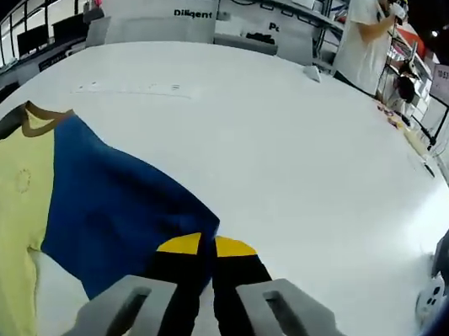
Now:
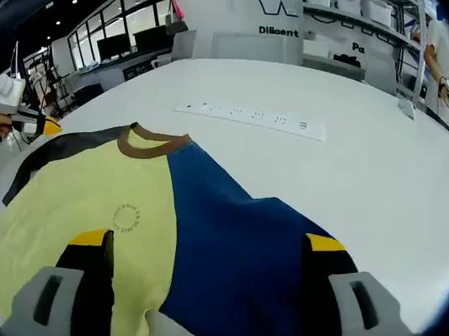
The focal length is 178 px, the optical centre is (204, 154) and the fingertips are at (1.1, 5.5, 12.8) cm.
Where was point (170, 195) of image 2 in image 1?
[52, 158]
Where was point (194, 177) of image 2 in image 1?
[70, 141]
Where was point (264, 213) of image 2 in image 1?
[116, 163]
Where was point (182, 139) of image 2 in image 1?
[66, 114]
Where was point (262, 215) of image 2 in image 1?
[114, 163]
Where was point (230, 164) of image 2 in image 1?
[103, 129]
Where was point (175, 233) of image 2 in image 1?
[52, 186]
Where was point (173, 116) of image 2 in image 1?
[68, 97]
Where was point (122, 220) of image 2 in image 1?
[20, 182]
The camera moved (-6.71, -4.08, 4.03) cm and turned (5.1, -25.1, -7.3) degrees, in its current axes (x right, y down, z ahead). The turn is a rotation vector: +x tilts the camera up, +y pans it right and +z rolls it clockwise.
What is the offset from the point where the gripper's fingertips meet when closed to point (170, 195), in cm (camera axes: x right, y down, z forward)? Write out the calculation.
In image 1: (52, 158)
Lens distortion: too large to triangulate
Depth by eye ~ 18.5 cm
Right of the camera ~ -3.6 cm
Down from the camera ~ 4.4 cm
From the fingertips = (right, down, depth) - fingertips = (-3.6, 4.4, 18.5) - (1.1, 5.5, 12.8) = (-4.7, -1.1, 5.7) cm
Between the fingers? no
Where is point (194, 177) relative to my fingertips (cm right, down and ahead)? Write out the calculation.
In image 1: (70, 141)
Lens distortion: too large to triangulate
Depth by eye ~ 20.3 cm
Right of the camera = (x - centre x) * depth / focal length = (194 - 204) * 20.3 / 178 = -1.1 cm
Down from the camera = (y - centre y) * depth / focal length = (177 - 154) * 20.3 / 178 = 2.6 cm
From the fingertips = (right, down, depth) - fingertips = (-1.1, 2.6, 20.3) - (1.1, 5.5, 12.8) = (-2.2, -2.9, 7.5) cm
Between the fingers? no
